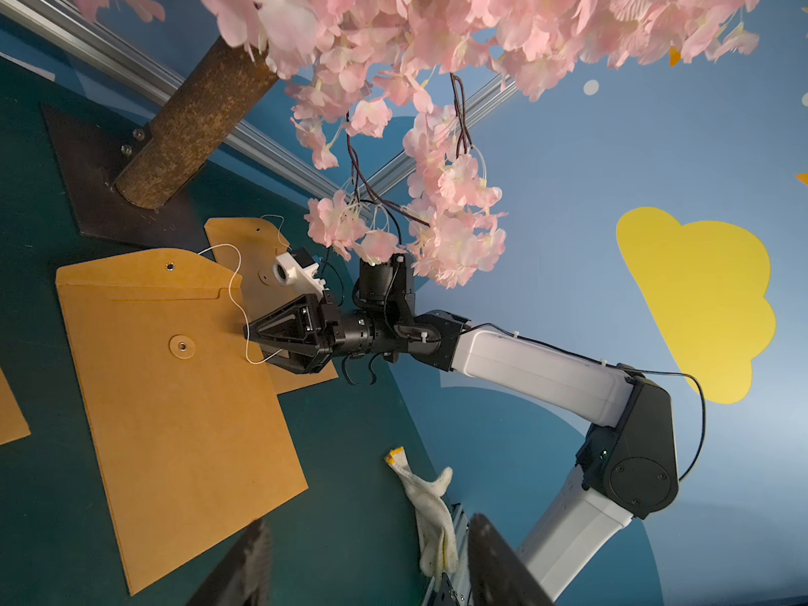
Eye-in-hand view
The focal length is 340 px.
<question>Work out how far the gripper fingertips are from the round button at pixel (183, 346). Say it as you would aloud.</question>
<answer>Thirty-two centimetres.</answer>
